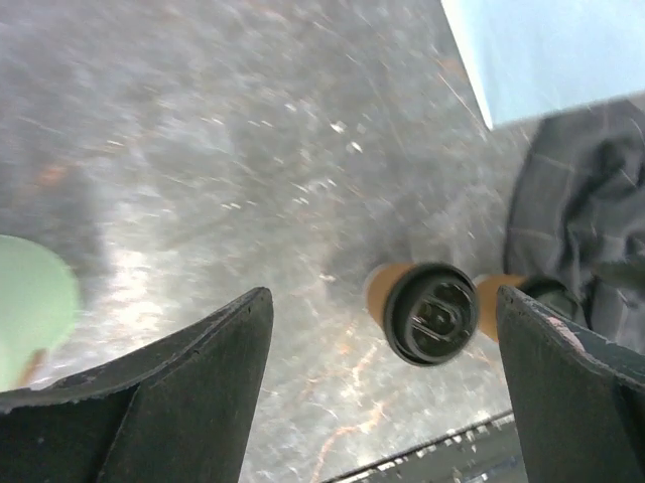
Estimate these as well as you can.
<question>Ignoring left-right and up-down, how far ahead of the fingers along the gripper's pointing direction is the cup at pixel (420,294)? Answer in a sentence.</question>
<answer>That'd be 10.5cm.</answer>
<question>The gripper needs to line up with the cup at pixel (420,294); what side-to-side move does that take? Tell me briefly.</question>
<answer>Roughly 2.8cm to the right.</answer>
